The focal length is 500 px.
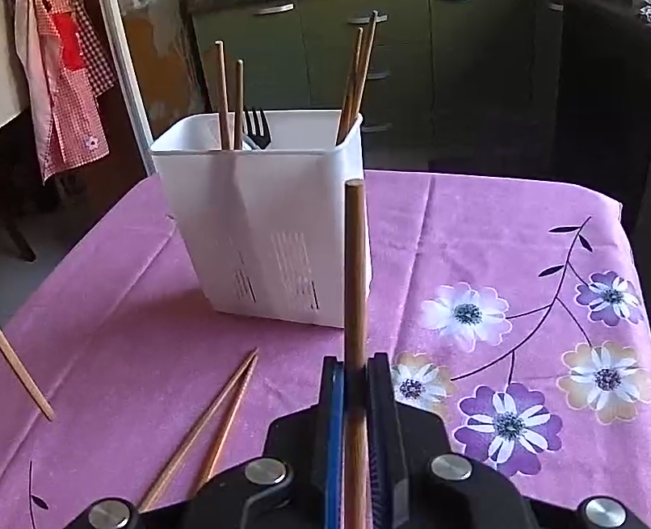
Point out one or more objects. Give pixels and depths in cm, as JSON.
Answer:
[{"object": "bin", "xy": [270, 239], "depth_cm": 34.5}]

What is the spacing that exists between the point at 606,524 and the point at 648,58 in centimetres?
118.9

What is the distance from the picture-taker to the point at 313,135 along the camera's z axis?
34.3 centimetres

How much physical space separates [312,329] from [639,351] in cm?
26.0

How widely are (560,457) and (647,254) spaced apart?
102.0cm

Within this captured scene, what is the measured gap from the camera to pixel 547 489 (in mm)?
259

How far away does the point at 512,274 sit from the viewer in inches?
16.24

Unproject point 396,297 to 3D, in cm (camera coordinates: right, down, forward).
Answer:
(5.9, 2.8, 41.0)

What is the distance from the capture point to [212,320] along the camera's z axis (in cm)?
41.9

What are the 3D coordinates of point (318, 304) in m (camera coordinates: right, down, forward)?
(-0.005, 0.030, 0.378)

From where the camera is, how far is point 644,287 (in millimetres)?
1064

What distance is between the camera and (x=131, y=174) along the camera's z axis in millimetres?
1422

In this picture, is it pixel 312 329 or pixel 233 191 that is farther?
pixel 312 329

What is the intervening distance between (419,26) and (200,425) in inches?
66.52

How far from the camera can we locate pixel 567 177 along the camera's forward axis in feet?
5.085

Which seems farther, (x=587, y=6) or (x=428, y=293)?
(x=587, y=6)

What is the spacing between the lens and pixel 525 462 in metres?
0.277

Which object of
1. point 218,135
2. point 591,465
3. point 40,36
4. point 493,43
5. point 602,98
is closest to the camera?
point 591,465
